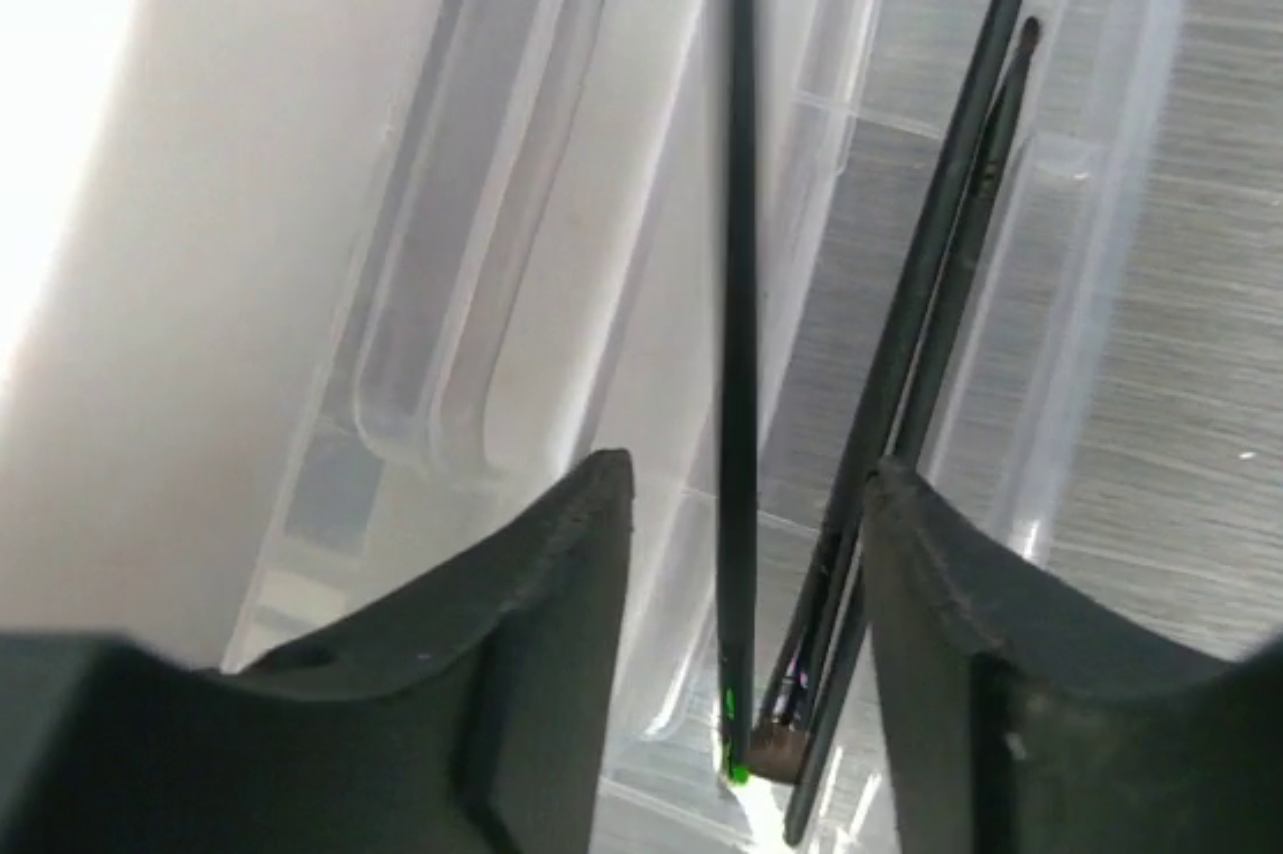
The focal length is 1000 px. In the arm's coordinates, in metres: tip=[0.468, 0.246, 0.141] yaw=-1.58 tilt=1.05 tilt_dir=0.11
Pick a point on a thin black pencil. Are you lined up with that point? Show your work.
Thin black pencil: pixel (734, 587)
Going straight down, the gripper lands at: (837, 495)
Error right in the image ≈ -0.026 m
Error up in the image ≈ -0.024 m
Image right, in the arm's axes = (cos(yaw), sin(yaw)) = (cos(-1.58), sin(-1.58)) = (-0.009, -1.000)
Image up, in the arm's axes = (-sin(yaw), cos(yaw)) = (1.000, -0.009)
Move = error right · image right + error up · image up = -0.026 · (-0.009, -1.000) + (-0.024) · (1.000, -0.009) = (-0.024, 0.026) m
Target = tip + move = (0.468, 0.246) + (-0.024, 0.026) = (0.444, 0.272) m
Distance to move = √((-0.024)² + 0.026²) = 0.035 m
Lined up (within 0.02 m)? 0.035 ≥ 0.02, so no
